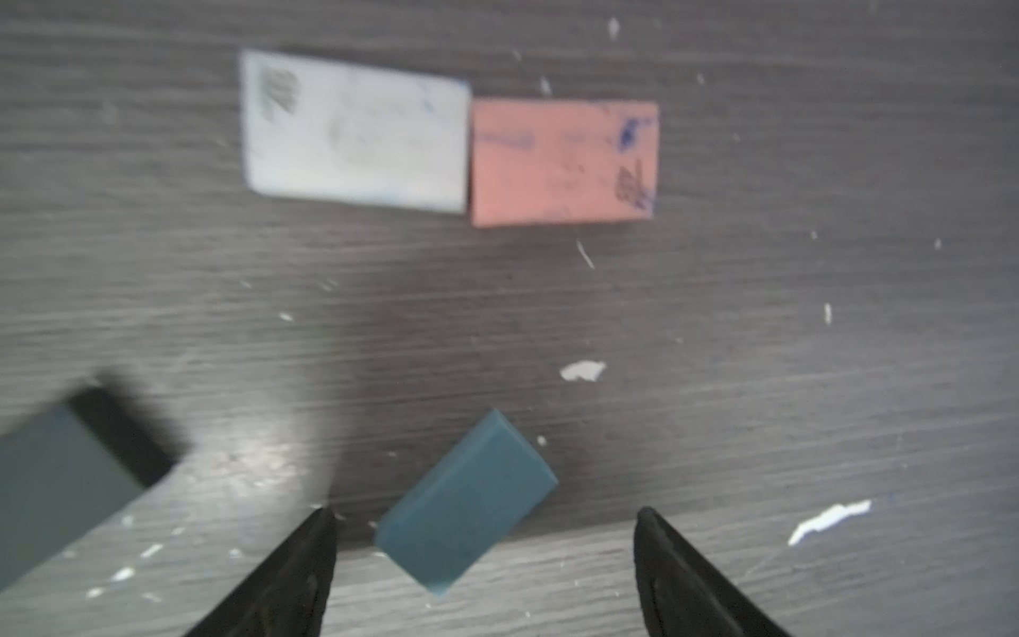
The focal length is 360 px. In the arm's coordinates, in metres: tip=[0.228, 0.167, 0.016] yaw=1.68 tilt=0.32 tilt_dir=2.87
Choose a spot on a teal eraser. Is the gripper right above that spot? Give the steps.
Teal eraser: pixel (466, 501)
Where the gripper would land: (497, 523)
Error right in the picture ~ -0.008 m
Error up in the picture ~ 0.009 m
Picture right, in the arm's axes = (cos(yaw), sin(yaw)) = (cos(1.68), sin(1.68)) = (-0.109, 0.994)
Picture up, in the arm's axes = (-sin(yaw), cos(yaw)) = (-0.994, -0.109)
Move = error right * picture right + error up * picture up = -0.008 * (-0.109, 0.994) + 0.009 * (-0.994, -0.109) = (-0.008, -0.009) m
Target = tip + move = (0.228, 0.167) + (-0.008, -0.009) = (0.220, 0.158) m
Length of the move = sqrt((-0.008)**2 + (-0.009)**2) = 0.012 m
Lined up (within 0.02 m)? 0.012 < 0.02, so yes
